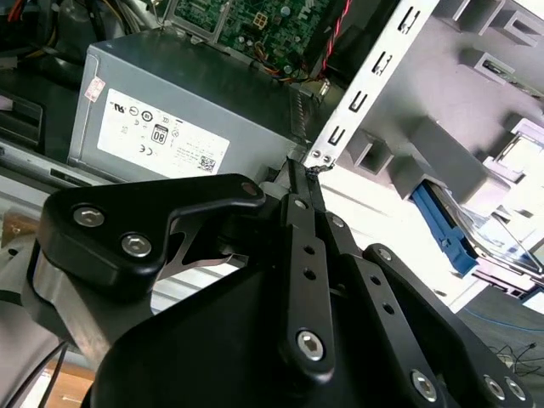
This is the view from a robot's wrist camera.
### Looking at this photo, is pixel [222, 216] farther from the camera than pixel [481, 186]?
no

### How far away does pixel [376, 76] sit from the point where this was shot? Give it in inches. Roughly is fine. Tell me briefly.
About 7 inches from the camera.

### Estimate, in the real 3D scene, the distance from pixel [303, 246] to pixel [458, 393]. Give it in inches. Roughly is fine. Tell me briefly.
2 inches or so.

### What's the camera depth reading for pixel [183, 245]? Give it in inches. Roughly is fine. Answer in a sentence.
The depth is 4 inches.

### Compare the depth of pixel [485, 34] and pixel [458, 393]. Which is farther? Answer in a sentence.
Pixel [485, 34] is further away.

